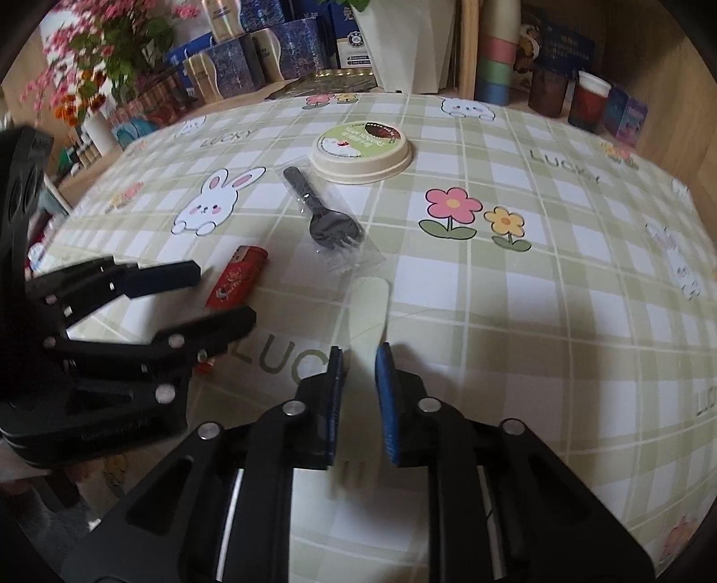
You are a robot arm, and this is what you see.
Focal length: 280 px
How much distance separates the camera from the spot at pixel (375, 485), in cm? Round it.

Somewhere near 10 cm.

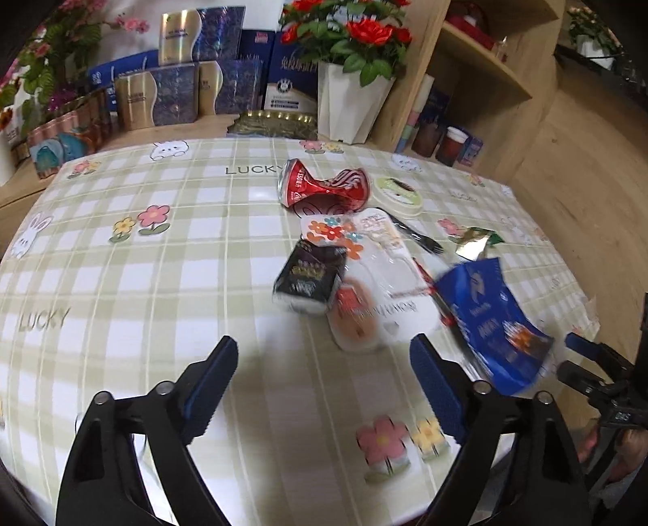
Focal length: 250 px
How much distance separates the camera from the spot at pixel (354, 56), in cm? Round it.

Somewhere near 32 cm.

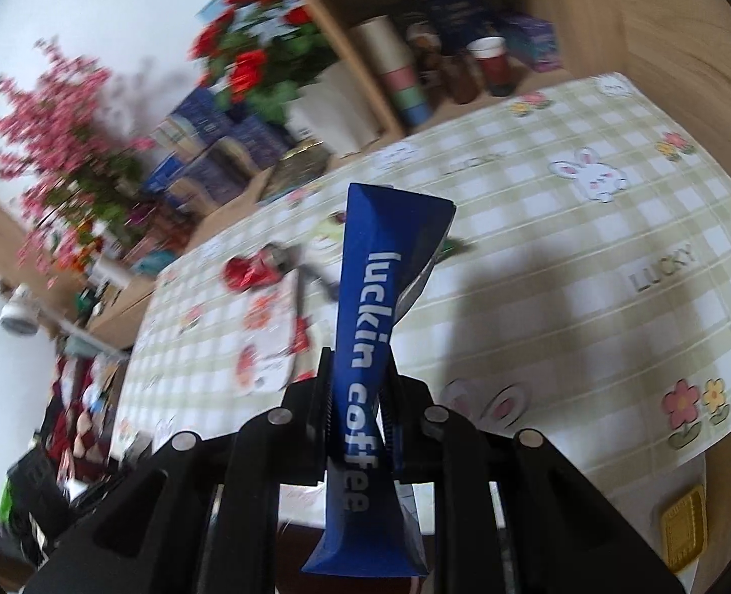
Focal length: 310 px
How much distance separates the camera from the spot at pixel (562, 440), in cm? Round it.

Somewhere near 18 cm.

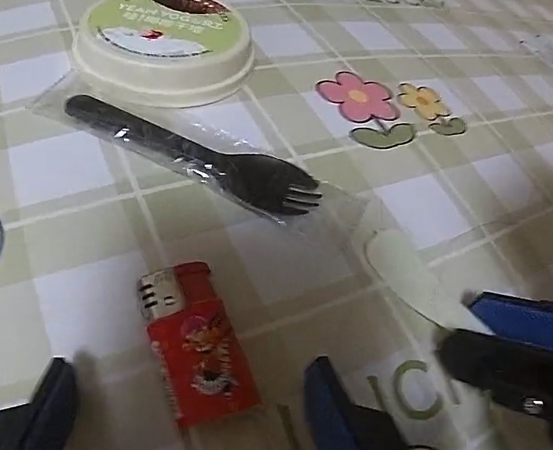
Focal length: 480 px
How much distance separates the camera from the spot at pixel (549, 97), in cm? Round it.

Somewhere near 30 cm.

